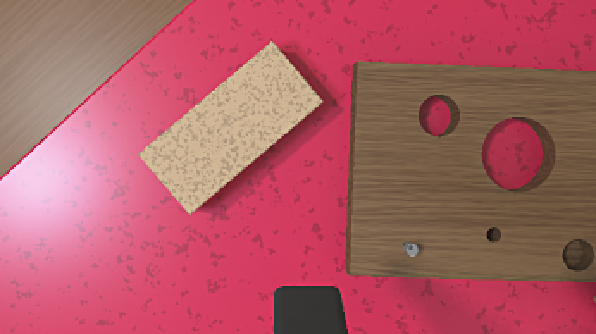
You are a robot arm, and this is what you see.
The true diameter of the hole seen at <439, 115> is 2.8 cm.
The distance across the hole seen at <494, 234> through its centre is 1.0 cm.
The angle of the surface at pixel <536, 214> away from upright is 90°.
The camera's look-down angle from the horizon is 85°.
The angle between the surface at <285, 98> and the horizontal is 0°.
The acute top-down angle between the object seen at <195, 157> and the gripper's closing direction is 40°.
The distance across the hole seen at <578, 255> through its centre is 2.2 cm.
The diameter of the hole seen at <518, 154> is 5.1 cm.
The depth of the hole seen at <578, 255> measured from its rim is 1.6 cm.
